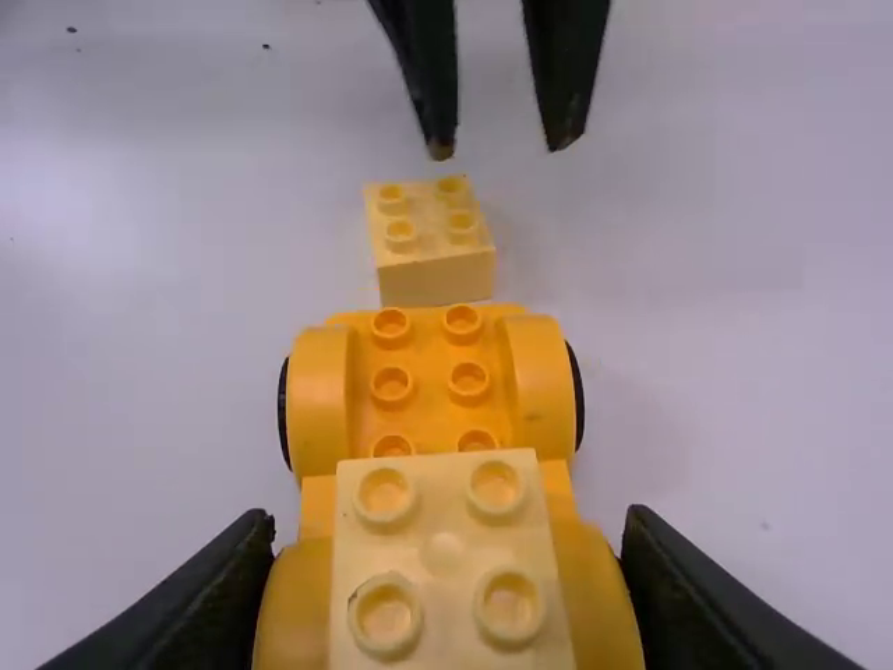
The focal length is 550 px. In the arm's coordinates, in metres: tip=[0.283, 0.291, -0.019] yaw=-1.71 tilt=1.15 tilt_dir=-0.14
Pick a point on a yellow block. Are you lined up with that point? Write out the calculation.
Yellow block: pixel (461, 377)
Spot straight below the gripper: (452, 541)
Offset right in the picture ≈ 0.002 m
Offset up in the picture ≈ 0.036 m
Picture right, in the arm's axes = (cos(yaw), sin(yaw)) = (cos(-1.71), sin(-1.71)) = (-0.139, -0.990)
Picture up, in the arm's axes = (-sin(yaw), cos(yaw)) = (0.990, -0.139)
Move = offset right · picture right + offset up · picture up = 0.002 · (-0.139, -0.990) + 0.036 · (0.990, -0.139) = (0.035, -0.007) m
Goal = tip + move = (0.283, 0.291) + (0.035, -0.007) = (0.318, 0.284) m
Length of the move = √(0.035² + (-0.007)²) = 0.036 m
Lined up (within 0.02 m)? 0.036 ≥ 0.02, so no
